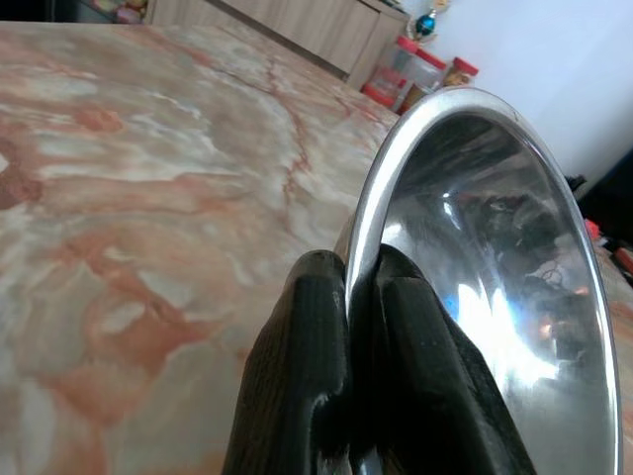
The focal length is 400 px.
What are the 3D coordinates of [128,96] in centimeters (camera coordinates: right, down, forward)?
(-18.9, -13.9, 38.9)

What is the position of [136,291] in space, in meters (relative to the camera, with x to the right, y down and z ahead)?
(-0.104, 0.030, 0.225)

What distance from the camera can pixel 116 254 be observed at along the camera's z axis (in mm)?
237

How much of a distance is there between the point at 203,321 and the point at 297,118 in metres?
0.402

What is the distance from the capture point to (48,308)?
19.4cm

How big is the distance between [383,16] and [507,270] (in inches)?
36.38

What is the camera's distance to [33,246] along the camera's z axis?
0.216 m

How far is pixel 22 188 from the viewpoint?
0.798 ft

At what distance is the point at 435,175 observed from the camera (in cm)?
15.3

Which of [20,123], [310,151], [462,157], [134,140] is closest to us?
[462,157]

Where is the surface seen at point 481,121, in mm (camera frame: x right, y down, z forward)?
(52, -38, 129)

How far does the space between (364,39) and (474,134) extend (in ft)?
3.043

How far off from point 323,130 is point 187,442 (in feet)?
1.556

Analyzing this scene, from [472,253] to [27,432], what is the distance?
195 millimetres

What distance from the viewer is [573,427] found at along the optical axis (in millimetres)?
173

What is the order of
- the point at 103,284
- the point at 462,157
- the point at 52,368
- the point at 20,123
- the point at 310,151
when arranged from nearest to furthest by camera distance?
the point at 462,157, the point at 52,368, the point at 103,284, the point at 20,123, the point at 310,151

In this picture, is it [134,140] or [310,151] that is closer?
[134,140]

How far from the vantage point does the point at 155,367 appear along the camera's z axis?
0.196m

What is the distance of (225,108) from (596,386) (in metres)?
0.440

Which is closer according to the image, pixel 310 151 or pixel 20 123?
pixel 20 123

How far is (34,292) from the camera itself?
19.7cm

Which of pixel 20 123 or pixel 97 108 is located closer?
pixel 20 123

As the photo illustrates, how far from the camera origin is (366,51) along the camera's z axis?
3.282 feet
